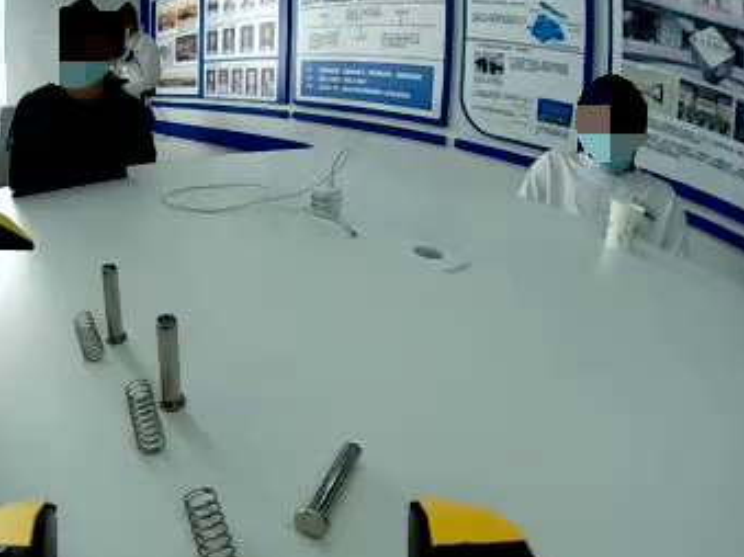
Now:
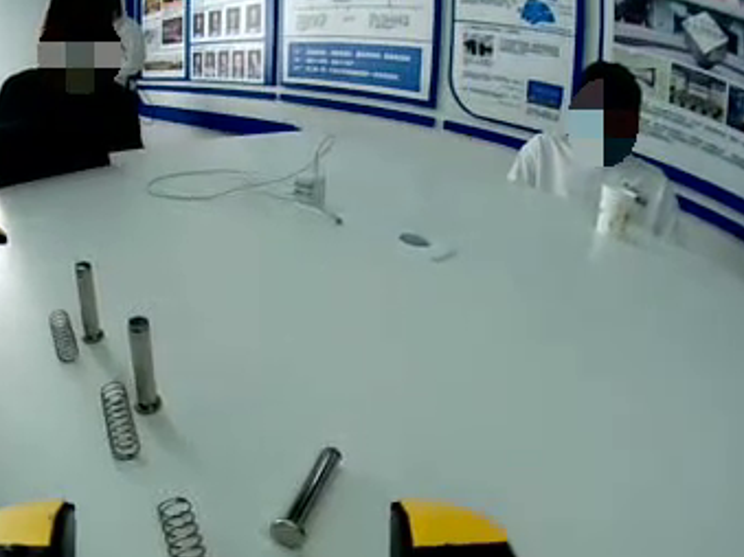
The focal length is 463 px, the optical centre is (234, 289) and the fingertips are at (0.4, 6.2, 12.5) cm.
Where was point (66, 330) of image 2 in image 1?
[92, 330]
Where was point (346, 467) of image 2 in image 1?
[364, 462]
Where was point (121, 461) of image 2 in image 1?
[146, 455]
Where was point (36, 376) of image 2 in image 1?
[61, 374]
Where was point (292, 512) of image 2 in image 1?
[316, 502]
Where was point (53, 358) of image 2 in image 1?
[79, 357]
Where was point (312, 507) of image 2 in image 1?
[334, 499]
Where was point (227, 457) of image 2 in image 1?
[249, 452]
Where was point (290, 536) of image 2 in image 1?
[314, 525]
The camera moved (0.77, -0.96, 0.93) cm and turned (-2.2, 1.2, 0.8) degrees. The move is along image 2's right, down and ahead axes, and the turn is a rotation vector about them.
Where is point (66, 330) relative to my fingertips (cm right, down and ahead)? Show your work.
Match in image 1: (92, 330)
Lens distortion: small
Corrected for the turn = (92, 330) rotated by (2.2, -1.2, -0.8) degrees = (82, 314)
Shift in x = 82 - 66 = 16 px
Pixels from centre = 82 - 234 = -152 px
Depth = (focal length * move right - pixels from centre * move ahead) / shift = (463 * 0.77 - (-152) * 0.93) / 16 = (356.51 - (-141.36)) / 16 = 497.87 / 16 = 31.1 cm
Right of the camera ~ -11.8 cm
Down from the camera ~ 2.9 cm
From the fingertips = (right, down, depth) - fingertips = (-11.8, 2.9, 31.1) - (0.4, 6.2, 12.5) = (-12.2, -3.3, 18.6) cm
If I closed now, would that point be between the fingertips? no
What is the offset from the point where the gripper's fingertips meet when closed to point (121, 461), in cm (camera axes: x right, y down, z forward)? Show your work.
Match in image 1: (146, 455)
Lens distortion: too large to triangulate
Depth ~ 22.3 cm
Right of the camera ~ -5.8 cm
Down from the camera ~ 8.9 cm
From the fingertips = (right, down, depth) - fingertips = (-5.8, 8.9, 22.3) - (0.4, 6.2, 12.5) = (-6.2, 2.7, 9.8) cm
If I closed now, would that point be between the fingertips? no
